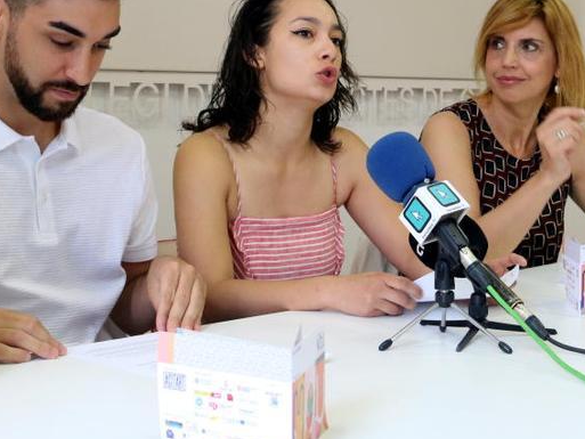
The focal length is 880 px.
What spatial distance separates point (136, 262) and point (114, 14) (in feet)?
1.54

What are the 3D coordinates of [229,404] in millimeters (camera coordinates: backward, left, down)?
(-800, 57, 168)

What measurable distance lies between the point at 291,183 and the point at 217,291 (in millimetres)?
372

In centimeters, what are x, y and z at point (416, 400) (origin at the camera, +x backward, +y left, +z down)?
(-99, -14, 20)

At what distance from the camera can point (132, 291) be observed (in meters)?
1.63

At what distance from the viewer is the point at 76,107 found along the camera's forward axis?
1562 mm

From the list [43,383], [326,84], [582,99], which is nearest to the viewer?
[43,383]

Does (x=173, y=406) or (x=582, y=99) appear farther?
(x=582, y=99)

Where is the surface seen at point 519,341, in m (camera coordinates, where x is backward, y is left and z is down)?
(-1.24, -0.32, 0.17)

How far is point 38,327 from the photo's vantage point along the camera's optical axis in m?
1.14

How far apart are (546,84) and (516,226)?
1.64 ft

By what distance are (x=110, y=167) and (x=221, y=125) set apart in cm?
39

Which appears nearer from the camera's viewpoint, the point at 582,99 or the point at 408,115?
the point at 582,99

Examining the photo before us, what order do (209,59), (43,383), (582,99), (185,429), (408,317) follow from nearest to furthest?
(185,429) → (43,383) → (408,317) → (582,99) → (209,59)

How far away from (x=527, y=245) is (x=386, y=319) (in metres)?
0.95

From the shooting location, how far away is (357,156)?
2.03 metres

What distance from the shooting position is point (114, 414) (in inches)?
36.4

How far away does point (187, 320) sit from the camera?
1.27 meters

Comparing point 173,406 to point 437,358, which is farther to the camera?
point 437,358

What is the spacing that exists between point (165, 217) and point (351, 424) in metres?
1.85

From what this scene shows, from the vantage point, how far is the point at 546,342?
1.23 m

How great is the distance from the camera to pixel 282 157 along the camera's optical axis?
1.91 m

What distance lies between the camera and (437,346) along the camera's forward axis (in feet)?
4.01
